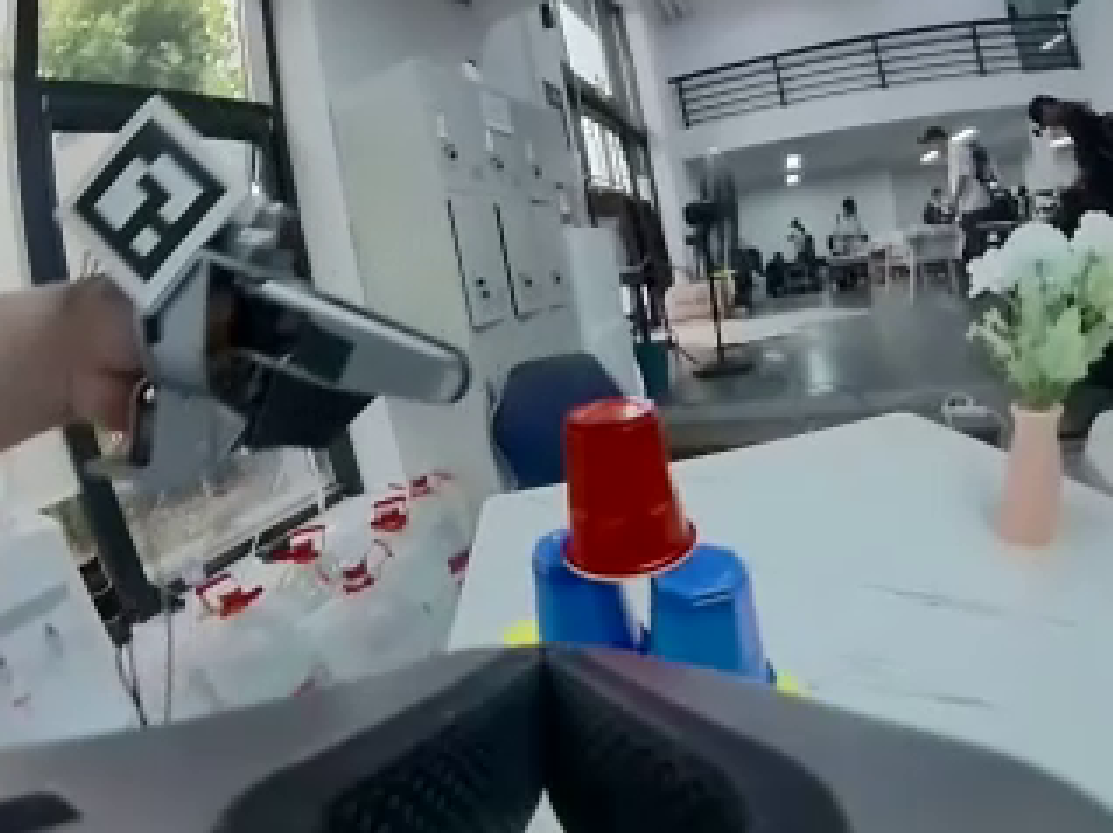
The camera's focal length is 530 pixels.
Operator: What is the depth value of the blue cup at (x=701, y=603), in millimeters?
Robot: 231 millimeters
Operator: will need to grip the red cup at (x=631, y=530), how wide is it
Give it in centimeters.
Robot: 5.3 centimeters
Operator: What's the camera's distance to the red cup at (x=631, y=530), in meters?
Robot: 0.253 meters
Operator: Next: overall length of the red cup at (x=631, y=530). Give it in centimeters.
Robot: 8.7 centimeters
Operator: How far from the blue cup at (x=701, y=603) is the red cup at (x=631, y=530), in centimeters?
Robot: 4.9 centimeters
